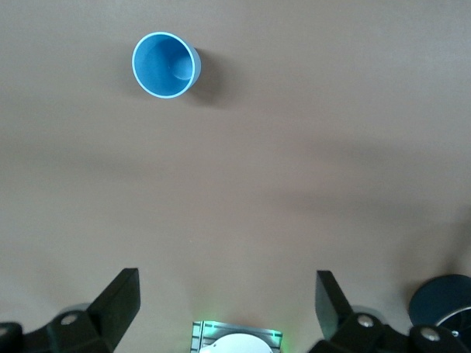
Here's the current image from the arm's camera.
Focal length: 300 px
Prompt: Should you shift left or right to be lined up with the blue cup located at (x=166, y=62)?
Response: left

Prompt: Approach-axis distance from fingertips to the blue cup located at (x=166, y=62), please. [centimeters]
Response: That'd be 31.9 cm.

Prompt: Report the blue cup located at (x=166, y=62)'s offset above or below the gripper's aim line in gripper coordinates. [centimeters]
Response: It's 18.6 cm up.

